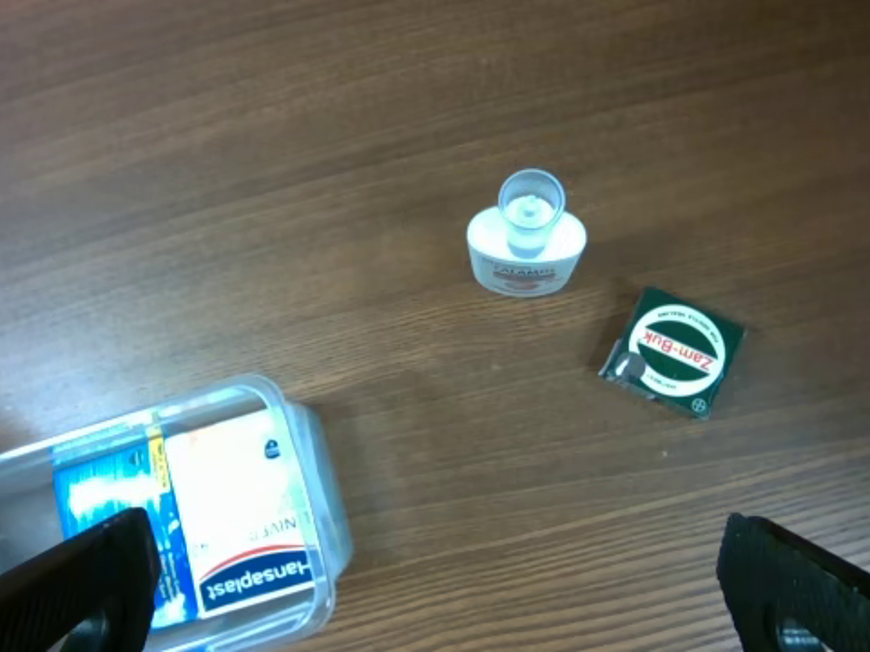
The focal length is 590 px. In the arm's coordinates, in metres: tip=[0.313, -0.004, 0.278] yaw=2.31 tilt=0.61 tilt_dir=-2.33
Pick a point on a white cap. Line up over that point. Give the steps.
White cap: at (524, 236)
Spot straight below the gripper: (480, 459)
Gap right in the image ≈ 0.024 m
Gap up in the image ≈ 0.111 m
Image right, in the arm's axes = (cos(yaw), sin(yaw)) = (cos(2.31), sin(2.31)) = (-0.674, 0.739)
Image up, in the arm's axes = (-sin(yaw), cos(yaw)) = (-0.739, -0.674)
Move = gap right · image right + gap up · image up = 0.024 · (-0.674, 0.739) + 0.111 · (-0.739, -0.674) = (-0.098, -0.057) m
Goal = tip + move = (0.313, -0.004) + (-0.098, -0.057) = (0.215, -0.061) m
Distance to move = √((-0.098)² + (-0.057)²) = 0.113 m
Lined up to begin with (within 0.02 m)? 0.113 ≥ 0.02, so no
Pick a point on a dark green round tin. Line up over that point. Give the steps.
Dark green round tin: at (673, 348)
Spot straight below the gripper: (480, 459)
Gap right in the image ≈ 0.119 m
Gap up in the image ≈ 0.068 m
Image right, in the arm's axes = (cos(yaw), sin(yaw)) = (cos(2.31), sin(2.31)) = (-0.674, 0.739)
Image up, in the arm's axes = (-sin(yaw), cos(yaw)) = (-0.739, -0.674)
Move = gap right · image right + gap up · image up = 0.119 · (-0.674, 0.739) + 0.068 · (-0.739, -0.674) = (-0.130, 0.042) m
Goal = tip + move = (0.313, -0.004) + (-0.130, 0.042) = (0.183, 0.038) m
Distance to move = √((-0.130)² + 0.042²) = 0.137 m
Lined up to begin with (within 0.02 m)? 0.137 ≥ 0.02, so no
